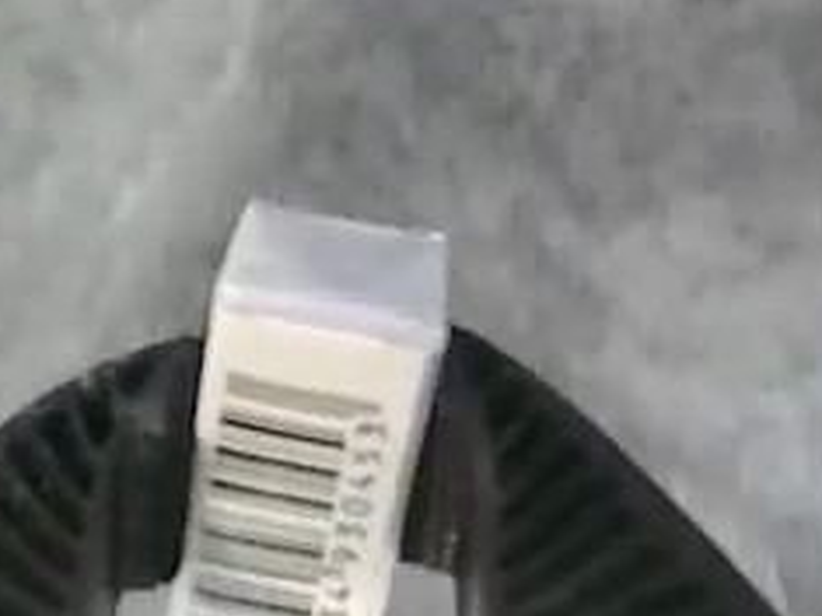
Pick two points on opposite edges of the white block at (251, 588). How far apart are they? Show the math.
True span: about 1.6 cm
Endpoints: (177, 575), (383, 612)
Span in the image = sqrt((383 - 177)^2 + (612 - 575)^2) = 209 px
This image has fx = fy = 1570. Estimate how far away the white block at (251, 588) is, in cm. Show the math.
Depth = focal length * true span / span in the image = 1570 * 1.6 / 209 = 12.0 cm
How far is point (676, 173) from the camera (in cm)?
14.3
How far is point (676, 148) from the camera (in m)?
0.142
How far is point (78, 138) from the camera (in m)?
0.142
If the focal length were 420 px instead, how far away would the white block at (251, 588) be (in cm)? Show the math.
Depth = focal length * true span / span in the image = 420 * 1.6 / 209 = 3.2 cm
